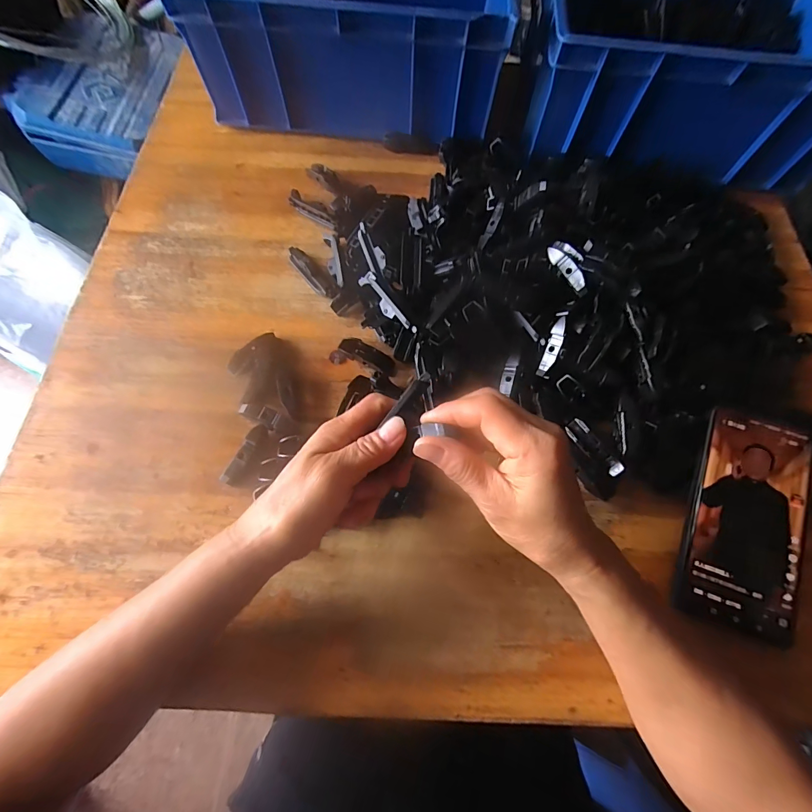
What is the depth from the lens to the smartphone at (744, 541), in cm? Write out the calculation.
Edge pixels: (768, 417), (730, 627)
Actual size across the view ≈ 16.0 cm
Apparent size = √((768 - 730)² + (627 - 417)²) = 213 px
Focal length ≈ 390 px
Distance from the camera = focal length × actual size / apparent size = 390 × 16.0 / 213 = 29.3 cm
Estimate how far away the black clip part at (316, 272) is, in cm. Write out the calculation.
Edge pixels: (290, 246), (334, 297)
Actual size across the view ≈ 6.6 cm
Apparent size = √((334 - 290)² + (297 - 246)²) = 67 px
Distance from the camera = focal length × actual size / apparent size = 390 × 6.6 / 67 = 38.4 cm
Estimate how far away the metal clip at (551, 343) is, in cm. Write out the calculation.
Edge pixels: (565, 314), (543, 377)
Actual size across the view ≈ 5.6 cm
Apparent size = √((565 - 543)² + (377 - 314)²) = 67 px
Distance from the camera = focal length × actual size / apparent size = 390 × 5.6 / 67 = 32.6 cm
